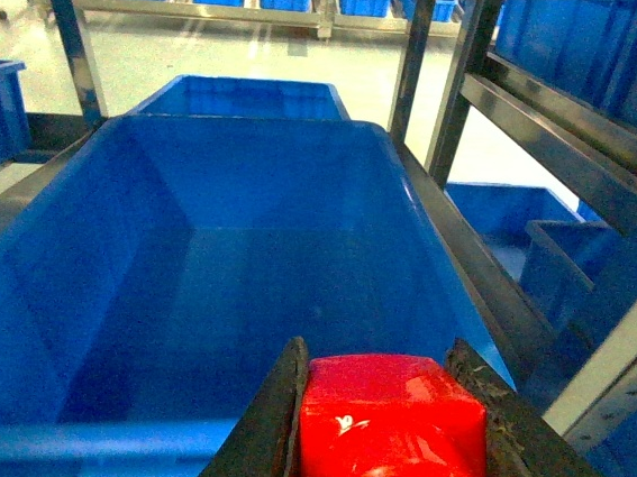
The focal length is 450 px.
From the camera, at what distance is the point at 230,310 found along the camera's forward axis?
51.1cm

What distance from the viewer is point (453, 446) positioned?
69mm

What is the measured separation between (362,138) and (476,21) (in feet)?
1.476

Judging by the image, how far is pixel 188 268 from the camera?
22.16 inches

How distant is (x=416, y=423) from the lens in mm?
72

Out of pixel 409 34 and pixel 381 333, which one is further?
pixel 409 34

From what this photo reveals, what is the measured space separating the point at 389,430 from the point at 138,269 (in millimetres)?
524

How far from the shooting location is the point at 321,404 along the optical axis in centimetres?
7.4

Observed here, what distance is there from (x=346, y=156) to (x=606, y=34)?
0.414 metres

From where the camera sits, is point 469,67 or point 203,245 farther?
point 469,67

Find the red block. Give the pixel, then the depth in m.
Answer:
(391, 428), 0.071 m

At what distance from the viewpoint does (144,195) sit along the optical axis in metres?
0.566

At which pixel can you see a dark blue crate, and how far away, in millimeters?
(225, 287), 541 millimeters

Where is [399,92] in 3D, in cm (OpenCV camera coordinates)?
(17.0, -30.9, 95.2)

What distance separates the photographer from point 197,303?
0.515 meters

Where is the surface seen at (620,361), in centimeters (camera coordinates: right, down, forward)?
(23.4, 9.6, 34.1)

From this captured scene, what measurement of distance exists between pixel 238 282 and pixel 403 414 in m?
0.493

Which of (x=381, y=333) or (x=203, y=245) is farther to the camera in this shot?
(x=203, y=245)

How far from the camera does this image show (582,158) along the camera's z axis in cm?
54.4
